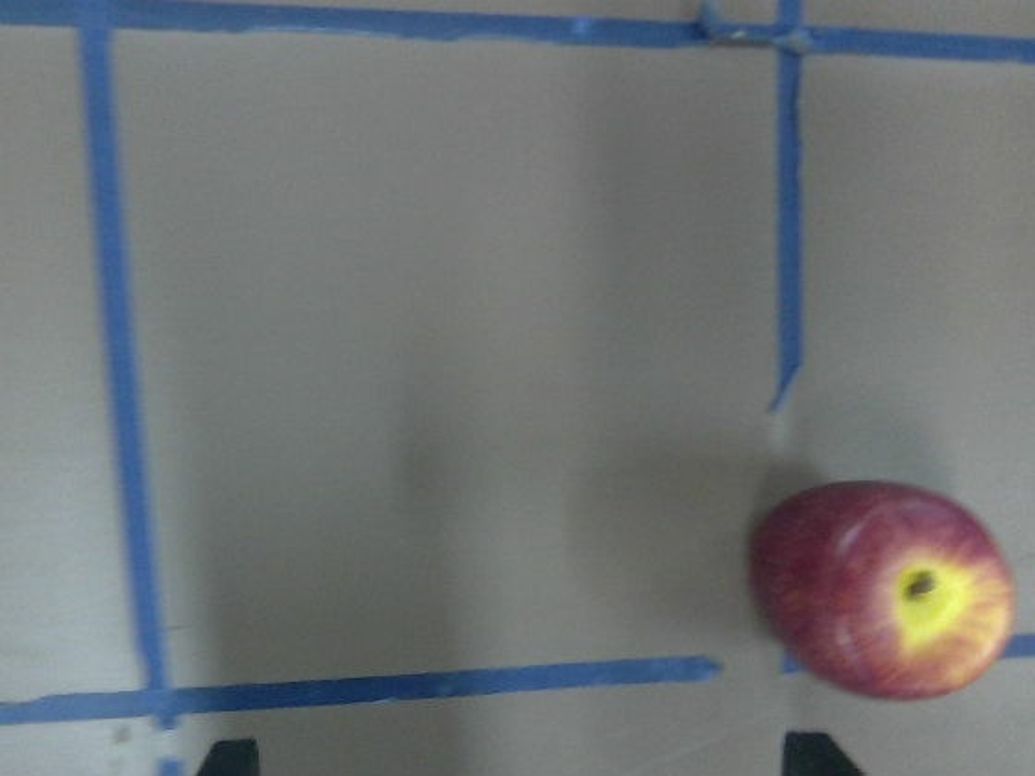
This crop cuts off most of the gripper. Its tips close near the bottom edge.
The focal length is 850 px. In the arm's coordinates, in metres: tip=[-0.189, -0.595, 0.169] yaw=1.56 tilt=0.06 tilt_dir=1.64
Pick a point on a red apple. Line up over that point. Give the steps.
Red apple: at (880, 582)
Going straight down, the gripper lands at: (454, 552)
Gap right in the image ≈ 0.144 m
Gap up in the image ≈ -0.003 m
Image right, in the arm's axes = (cos(yaw), sin(yaw)) = (cos(1.56), sin(1.56)) = (0.011, 1.000)
Image up, in the arm's axes = (-sin(yaw), cos(yaw)) = (-1.000, 0.011)
Move = gap right × image right + gap up × image up = 0.144 × (0.011, 1.000) + (-0.003) × (-1.000, 0.011) = (0.005, 0.144) m
Goal = tip + move = (-0.189, -0.595) + (0.005, 0.144) = (-0.184, -0.451) m
Length of the move = √(0.005² + 0.144²) = 0.144 m
Lined up to begin with (within 0.02 m)? 0.144 ≥ 0.02, so no
